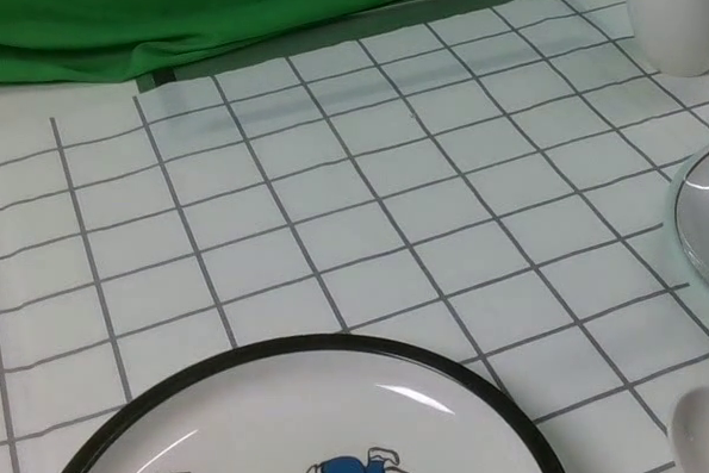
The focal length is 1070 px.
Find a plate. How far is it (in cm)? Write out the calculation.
Pixel: (313, 425)
Opposite edges: (103, 425), (533, 425)
Size in pixels = 533 - 103 = 430 px
Actual size: about 16.2 cm
Distance = focal length * actual size / size in pixels = 1070 * 16.2 / 430 = 40.3 cm
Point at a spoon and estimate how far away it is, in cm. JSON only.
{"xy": [706, 414], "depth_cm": 40.6}
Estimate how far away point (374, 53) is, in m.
0.672
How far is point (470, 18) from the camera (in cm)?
70.7
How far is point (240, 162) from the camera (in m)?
0.581
